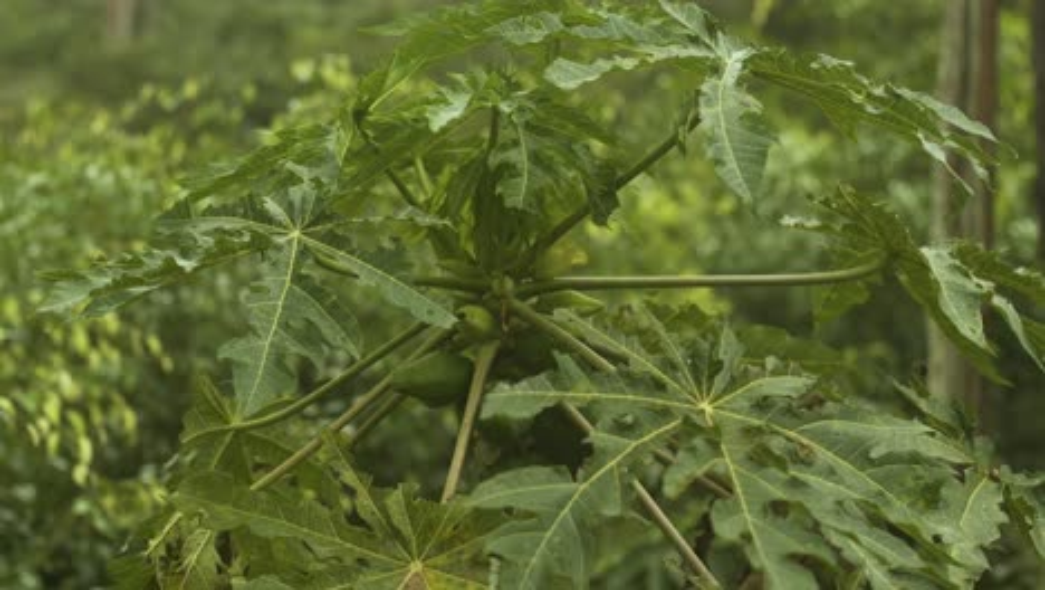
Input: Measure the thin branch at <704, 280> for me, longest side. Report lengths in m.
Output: roughly 0.53 m
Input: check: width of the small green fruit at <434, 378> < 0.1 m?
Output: yes
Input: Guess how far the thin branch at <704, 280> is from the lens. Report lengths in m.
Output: roughly 3.18 m
